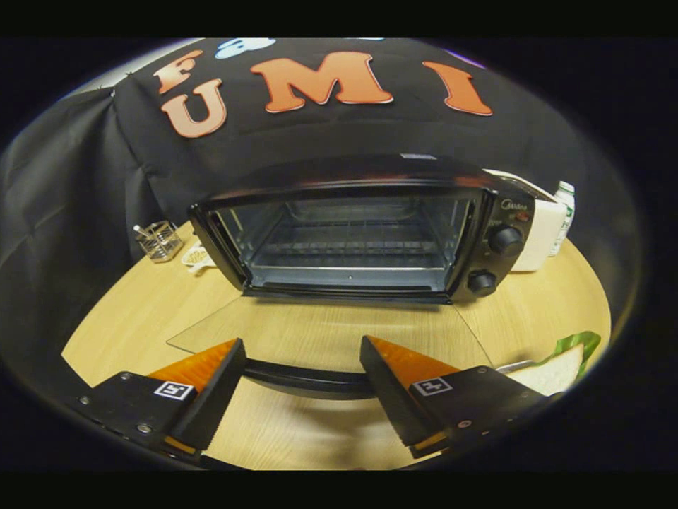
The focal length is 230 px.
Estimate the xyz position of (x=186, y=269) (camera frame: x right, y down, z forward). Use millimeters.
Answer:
(-342, 37, 441)

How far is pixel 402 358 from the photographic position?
0.375 feet

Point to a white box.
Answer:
[539, 230]

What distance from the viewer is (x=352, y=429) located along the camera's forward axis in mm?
174

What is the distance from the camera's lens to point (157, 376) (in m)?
0.071

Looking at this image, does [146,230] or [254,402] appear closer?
[254,402]

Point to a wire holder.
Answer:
[159,240]

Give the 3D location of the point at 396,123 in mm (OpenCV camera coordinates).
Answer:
(177, -415, 533)

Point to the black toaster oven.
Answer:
[366,226]

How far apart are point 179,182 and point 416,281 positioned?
40.05 inches

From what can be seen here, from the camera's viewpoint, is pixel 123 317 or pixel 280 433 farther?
pixel 123 317

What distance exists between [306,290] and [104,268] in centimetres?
111.8

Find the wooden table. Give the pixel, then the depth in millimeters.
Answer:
(140, 318), 324 millimeters

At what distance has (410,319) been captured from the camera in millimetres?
281

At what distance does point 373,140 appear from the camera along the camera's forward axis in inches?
23.12

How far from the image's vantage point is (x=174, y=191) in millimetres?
834

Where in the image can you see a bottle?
(564, 208)

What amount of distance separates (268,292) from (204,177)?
74.9 centimetres

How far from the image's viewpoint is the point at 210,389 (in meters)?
0.074

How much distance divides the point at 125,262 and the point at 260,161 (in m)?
0.908

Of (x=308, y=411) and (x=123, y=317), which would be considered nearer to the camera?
(x=308, y=411)

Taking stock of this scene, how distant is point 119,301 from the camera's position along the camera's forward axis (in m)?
0.371
